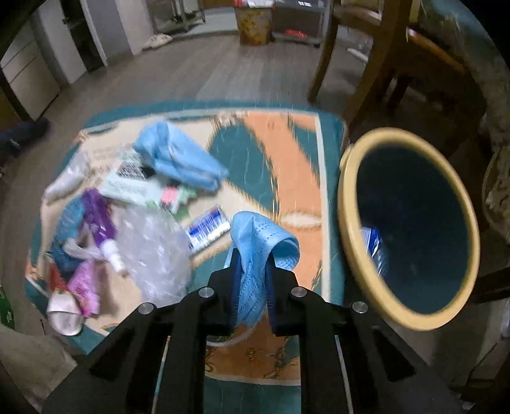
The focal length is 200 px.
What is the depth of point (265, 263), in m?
0.10
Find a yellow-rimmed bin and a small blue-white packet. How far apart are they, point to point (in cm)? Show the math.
Yellow-rimmed bin: at (347, 204), depth ≈ 16.5 cm
Small blue-white packet: at (207, 229), depth ≈ 18.4 cm
Difference in the image plane ≈ 13.3 cm
Depth difference = 18.4 − 16.5 = 1.9 cm
Straight-line distance = √(difference in the image plane² + depth difference²) = √(13.3² + 1.9²) = 13.4 cm
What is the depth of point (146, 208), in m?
0.16
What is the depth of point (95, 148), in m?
0.26
